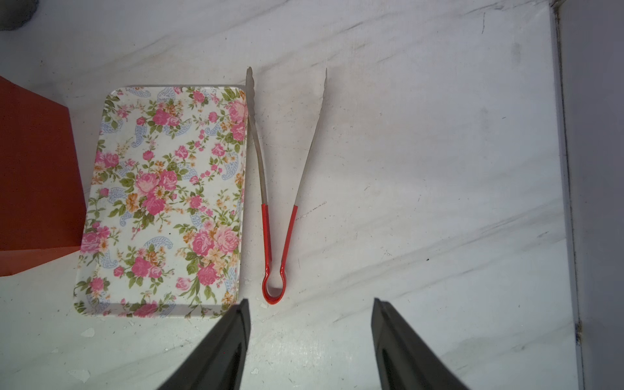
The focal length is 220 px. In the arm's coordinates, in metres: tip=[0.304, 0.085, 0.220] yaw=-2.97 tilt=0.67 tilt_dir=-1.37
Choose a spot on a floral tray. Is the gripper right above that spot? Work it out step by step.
Floral tray: pixel (159, 263)
Spot straight below the gripper: (313, 263)
Error right in the image ≈ -0.210 m
Error up in the image ≈ -0.001 m
Image right, in the arm's axes = (cos(yaw), sin(yaw)) = (cos(-2.97), sin(-2.97)) = (-0.985, -0.171)
Image up, in the arm's axes = (-sin(yaw), cos(yaw)) = (0.171, -0.985)
Move = error right × image right + error up × image up = -0.210 × (-0.985, -0.171) + (-0.001) × (0.171, -0.985) = (0.207, 0.037) m
Target = tip + move = (0.304, 0.085) + (0.207, 0.037) = (0.511, 0.122) m
Distance to move = √(0.207² + 0.037²) = 0.210 m
Lined up (within 0.02 m)? 0.210 ≥ 0.02, so no
